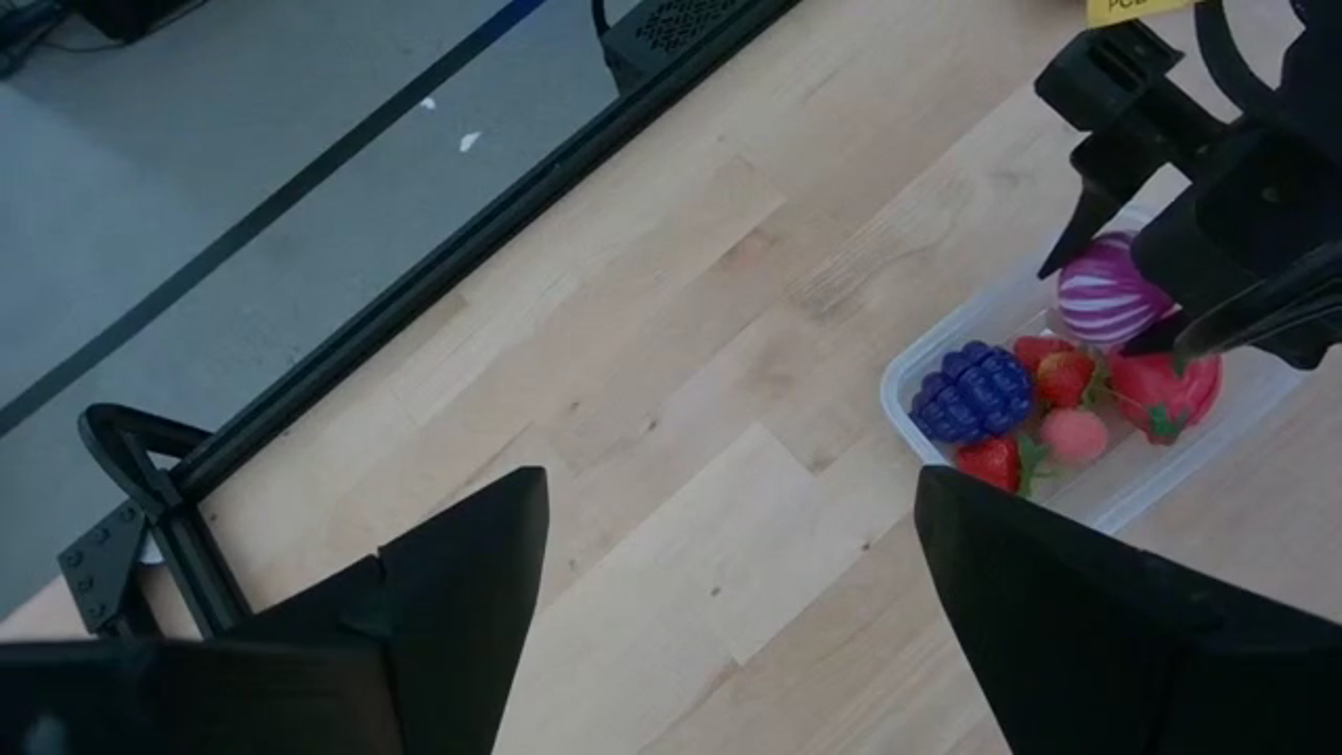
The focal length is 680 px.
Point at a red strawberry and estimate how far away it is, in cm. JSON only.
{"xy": [1064, 374], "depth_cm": 33.2}
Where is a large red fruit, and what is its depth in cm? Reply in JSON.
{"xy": [1166, 397], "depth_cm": 32.0}
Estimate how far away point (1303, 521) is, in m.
0.334
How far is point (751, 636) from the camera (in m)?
0.361
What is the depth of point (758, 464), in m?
0.389
